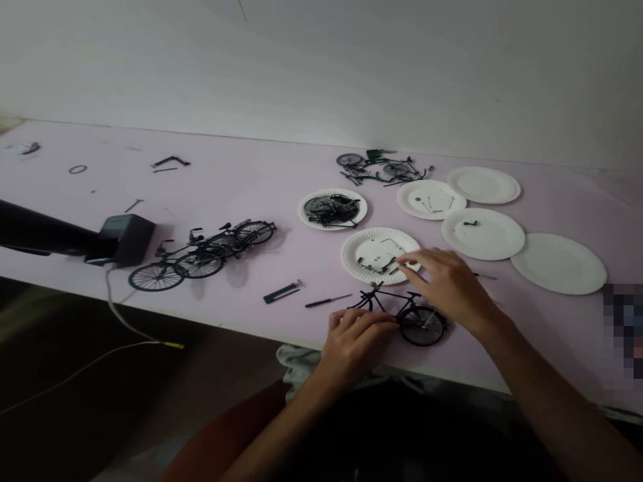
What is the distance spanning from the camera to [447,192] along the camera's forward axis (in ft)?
1.48

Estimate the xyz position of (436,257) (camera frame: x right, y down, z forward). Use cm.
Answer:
(14.3, 2.8, 24.6)

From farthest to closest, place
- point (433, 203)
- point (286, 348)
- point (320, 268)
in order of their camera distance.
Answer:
point (286, 348), point (433, 203), point (320, 268)

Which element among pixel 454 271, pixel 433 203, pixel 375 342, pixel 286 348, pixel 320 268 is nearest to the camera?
pixel 454 271

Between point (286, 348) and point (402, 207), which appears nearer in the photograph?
point (402, 207)

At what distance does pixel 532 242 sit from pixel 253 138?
83.7cm

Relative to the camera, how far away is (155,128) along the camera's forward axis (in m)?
0.81

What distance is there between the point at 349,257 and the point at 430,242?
16.4cm

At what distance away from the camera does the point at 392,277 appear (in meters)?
0.36

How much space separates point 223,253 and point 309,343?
0.26 m

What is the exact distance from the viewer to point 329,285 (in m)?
0.38

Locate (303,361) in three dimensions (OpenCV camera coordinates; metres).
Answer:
(-0.036, 0.342, 0.475)

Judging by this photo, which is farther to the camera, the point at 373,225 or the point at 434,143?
the point at 434,143

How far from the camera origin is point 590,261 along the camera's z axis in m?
0.32

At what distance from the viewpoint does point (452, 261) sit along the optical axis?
24.0cm

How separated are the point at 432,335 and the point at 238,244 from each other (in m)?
0.40

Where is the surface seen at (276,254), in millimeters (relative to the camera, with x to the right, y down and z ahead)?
(-86, 35, 444)

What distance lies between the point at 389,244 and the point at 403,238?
3.3 cm

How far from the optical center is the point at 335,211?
452mm

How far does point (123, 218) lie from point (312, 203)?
0.39 metres

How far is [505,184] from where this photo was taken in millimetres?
435

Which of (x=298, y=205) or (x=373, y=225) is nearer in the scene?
(x=373, y=225)

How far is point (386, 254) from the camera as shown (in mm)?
390
